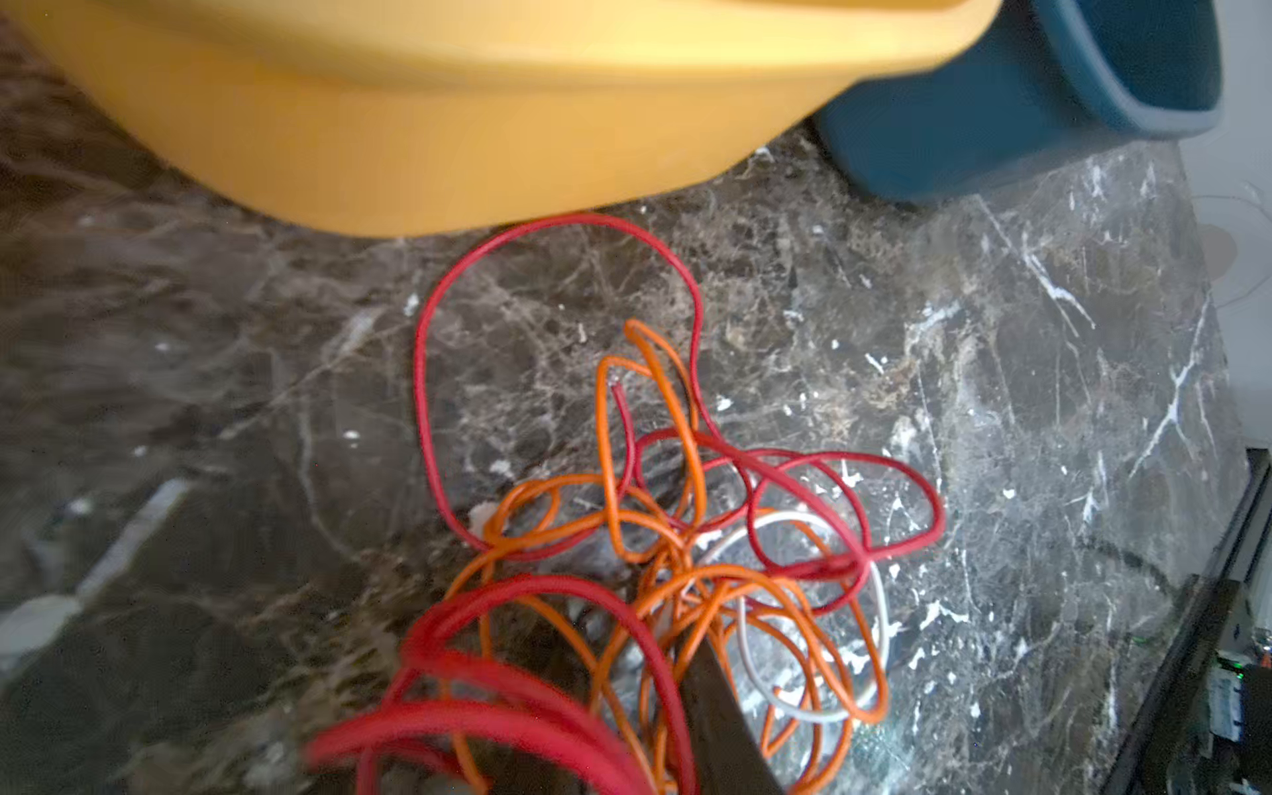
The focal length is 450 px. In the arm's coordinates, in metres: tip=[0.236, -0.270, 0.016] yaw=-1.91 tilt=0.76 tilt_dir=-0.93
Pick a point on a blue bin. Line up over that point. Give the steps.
Blue bin: at (1080, 75)
Where the gripper would land: (610, 642)
Offset right in the picture ≈ 0.079 m
Offset up in the picture ≈ 0.114 m
Picture right, in the arm's axes = (cos(yaw), sin(yaw)) = (cos(-1.91), sin(-1.91)) = (-0.333, -0.943)
Picture up, in the arm's axes = (-sin(yaw), cos(yaw)) = (0.943, -0.333)
Move = offset right × picture right + offset up × picture up = 0.079 × (-0.333, -0.943) + 0.114 × (0.943, -0.333) = (0.081, -0.112) m
New position = tip + move = (0.236, -0.270) + (0.081, -0.112) = (0.317, -0.382) m
Length of the move = √(0.081² + (-0.112)²) = 0.138 m
Lined up to begin with (within 0.02 m)? 0.138 ≥ 0.02, so no
